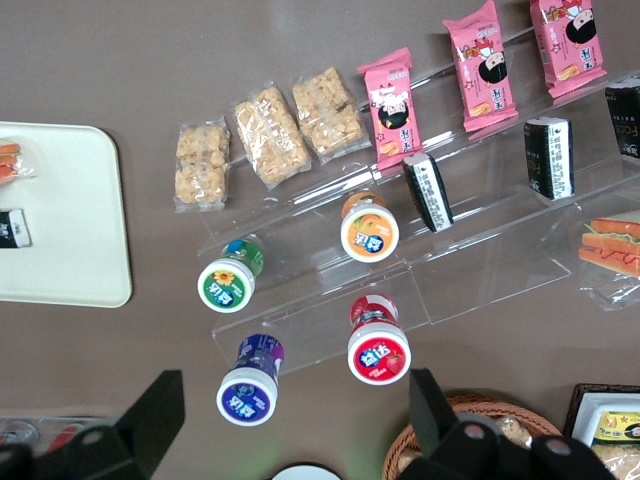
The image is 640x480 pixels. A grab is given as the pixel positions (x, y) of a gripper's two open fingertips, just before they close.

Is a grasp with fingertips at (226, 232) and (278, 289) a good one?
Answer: No

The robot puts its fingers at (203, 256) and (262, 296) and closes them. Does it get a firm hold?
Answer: Yes

